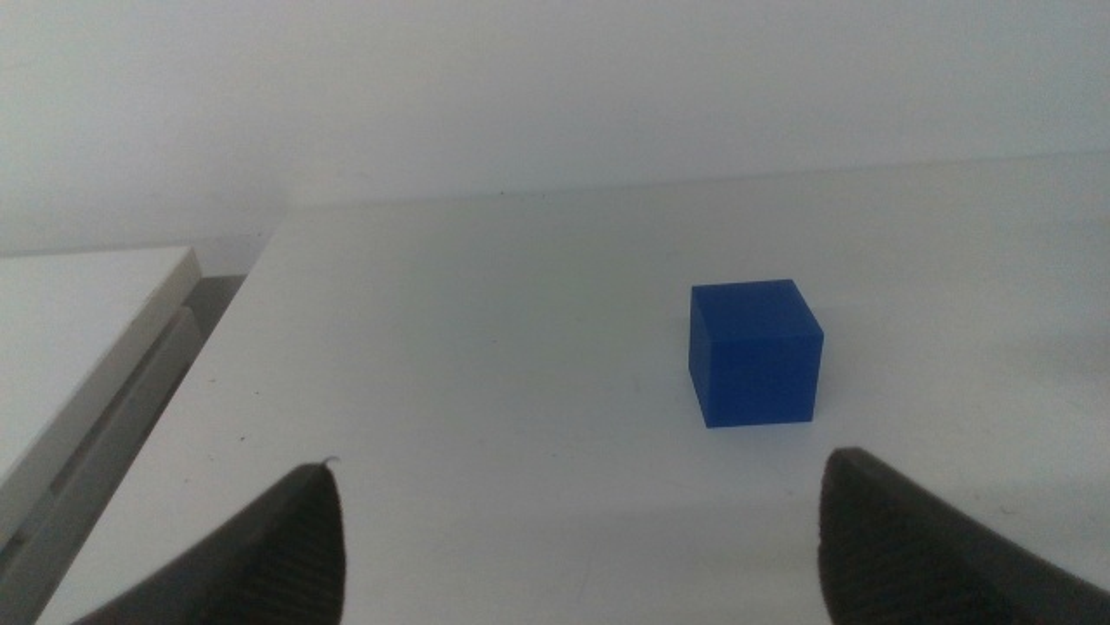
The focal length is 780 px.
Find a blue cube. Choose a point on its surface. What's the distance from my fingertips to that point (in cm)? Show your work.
Where the fingertips would meet: pixel (580, 517), depth: about 11.9 cm
Blue cube: pixel (757, 337), depth: about 34.8 cm
Forward = object depth - fingertip depth = 34.8 - 11.9 = 22.9 cm
Right of the fingertips: about 8.6 cm
Down from the fingertips: about -2.0 cm
Distance = sqrt(forward^2 + right^2 + down^2) = sqrt(22.9^2 + 8.6^2 + (-2.0)^2) = 24.5 cm
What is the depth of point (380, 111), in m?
0.583
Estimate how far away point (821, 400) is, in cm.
38.4
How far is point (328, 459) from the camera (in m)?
0.369
